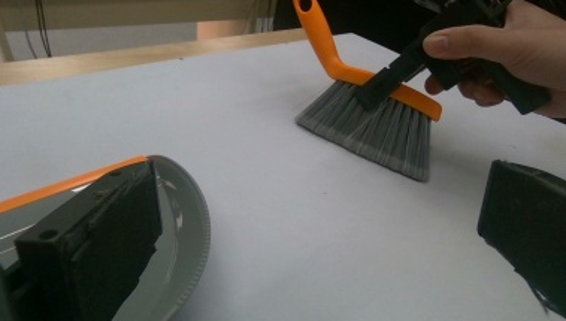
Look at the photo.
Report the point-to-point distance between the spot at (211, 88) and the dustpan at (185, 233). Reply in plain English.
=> Straight line: 22.6 centimeters.
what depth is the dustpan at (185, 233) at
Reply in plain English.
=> About 20.2 centimeters.
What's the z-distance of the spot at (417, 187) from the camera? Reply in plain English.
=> It's 30.0 centimeters away.
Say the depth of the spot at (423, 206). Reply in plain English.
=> Around 27.8 centimeters.
